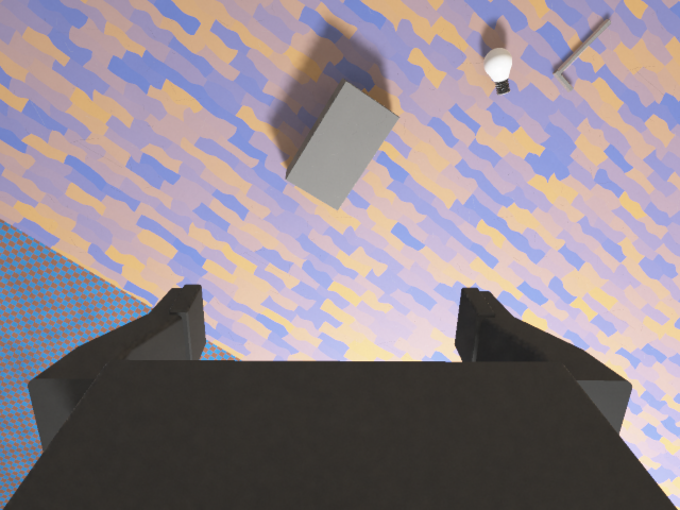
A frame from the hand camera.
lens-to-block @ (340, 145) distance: 42cm
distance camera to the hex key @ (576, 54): 44cm
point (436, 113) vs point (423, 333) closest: Point (436, 113)
